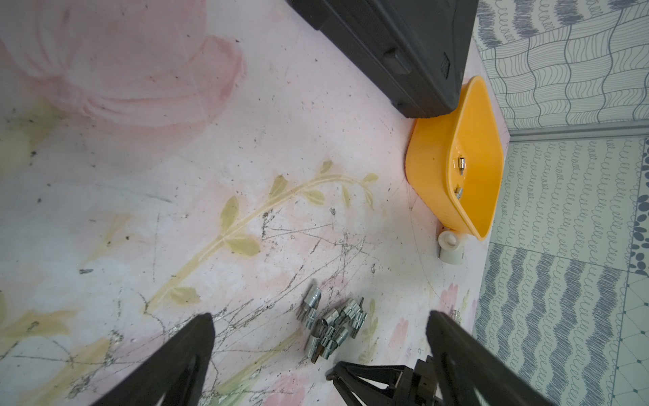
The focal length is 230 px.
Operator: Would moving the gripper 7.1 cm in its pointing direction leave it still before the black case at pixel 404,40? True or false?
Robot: True.
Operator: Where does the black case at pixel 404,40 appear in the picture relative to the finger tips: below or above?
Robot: The black case at pixel 404,40 appears above the finger tips in the picture.
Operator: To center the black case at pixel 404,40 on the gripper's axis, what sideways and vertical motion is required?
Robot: That's 6.9 cm to the right and 11.2 cm up.
